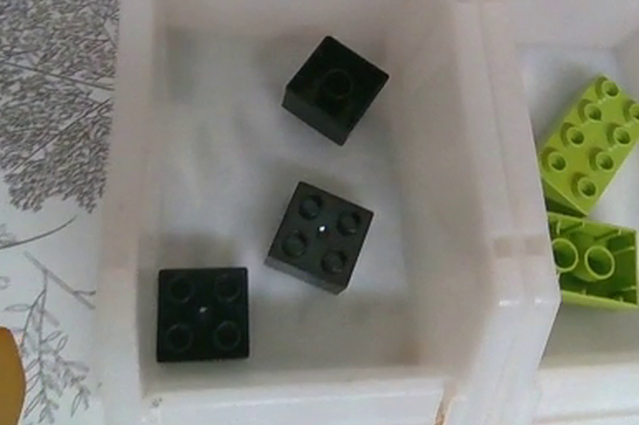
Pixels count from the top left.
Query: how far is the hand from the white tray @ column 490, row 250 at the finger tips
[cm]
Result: 11.0 cm
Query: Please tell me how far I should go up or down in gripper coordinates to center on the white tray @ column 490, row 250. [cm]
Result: 4.8 cm down
